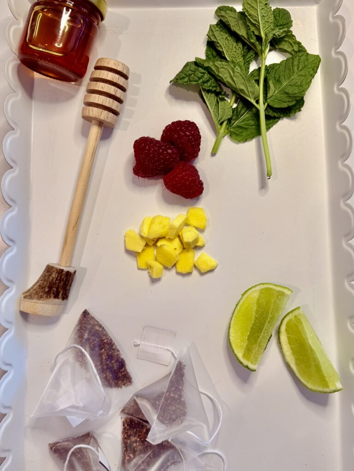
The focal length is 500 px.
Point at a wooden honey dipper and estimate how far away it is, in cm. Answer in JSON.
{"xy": [99, 118], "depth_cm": 28.9}
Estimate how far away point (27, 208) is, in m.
0.300
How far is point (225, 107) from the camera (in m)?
0.295
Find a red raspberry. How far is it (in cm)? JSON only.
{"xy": [154, 157], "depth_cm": 28.4}
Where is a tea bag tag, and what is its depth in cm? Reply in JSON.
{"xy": [156, 345], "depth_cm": 29.4}
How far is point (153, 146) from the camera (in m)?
0.284
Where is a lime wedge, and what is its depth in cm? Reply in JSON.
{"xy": [256, 321], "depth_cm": 28.7}
